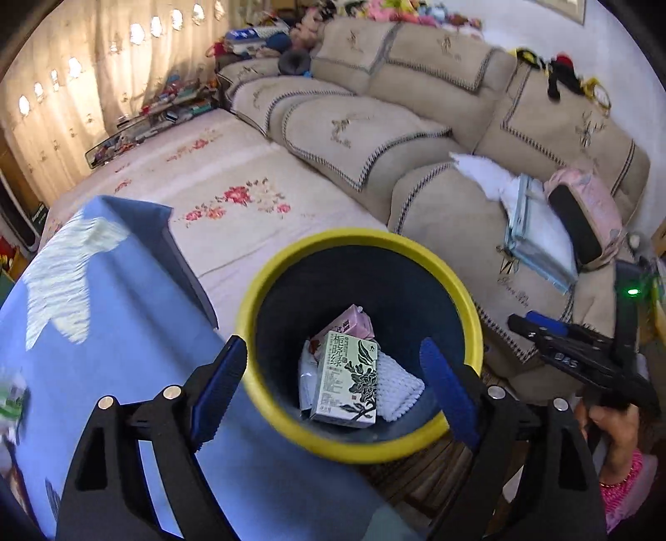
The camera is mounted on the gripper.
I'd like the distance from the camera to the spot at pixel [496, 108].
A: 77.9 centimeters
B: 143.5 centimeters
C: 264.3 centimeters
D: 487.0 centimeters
A
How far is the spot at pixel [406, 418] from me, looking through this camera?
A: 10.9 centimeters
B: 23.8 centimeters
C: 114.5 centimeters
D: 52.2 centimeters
B
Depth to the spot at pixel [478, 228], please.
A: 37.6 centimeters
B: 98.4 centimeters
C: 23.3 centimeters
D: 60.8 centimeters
D
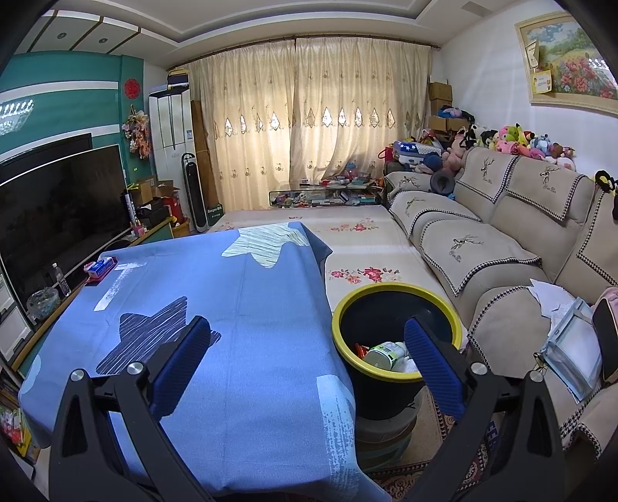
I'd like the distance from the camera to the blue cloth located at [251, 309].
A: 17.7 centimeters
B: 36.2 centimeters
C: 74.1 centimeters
B
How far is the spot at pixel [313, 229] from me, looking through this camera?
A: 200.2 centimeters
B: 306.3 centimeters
A
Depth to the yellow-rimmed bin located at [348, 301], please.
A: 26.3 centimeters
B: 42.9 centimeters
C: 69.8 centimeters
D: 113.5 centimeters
B
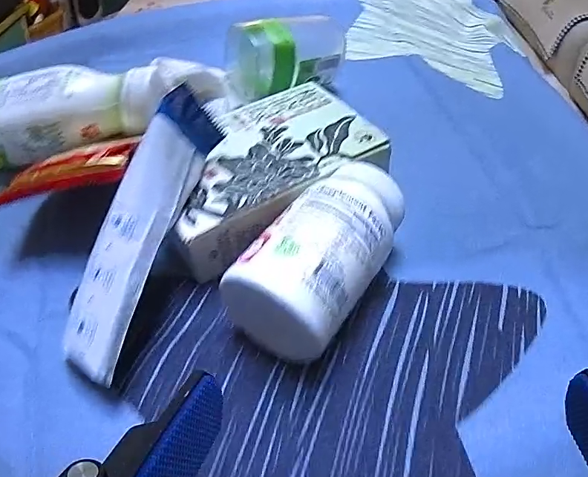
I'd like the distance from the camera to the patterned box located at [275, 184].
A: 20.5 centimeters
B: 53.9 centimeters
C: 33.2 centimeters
A
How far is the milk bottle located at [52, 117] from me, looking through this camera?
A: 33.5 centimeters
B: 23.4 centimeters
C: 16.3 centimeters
B
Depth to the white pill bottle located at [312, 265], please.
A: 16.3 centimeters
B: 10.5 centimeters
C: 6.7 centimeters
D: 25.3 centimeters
A
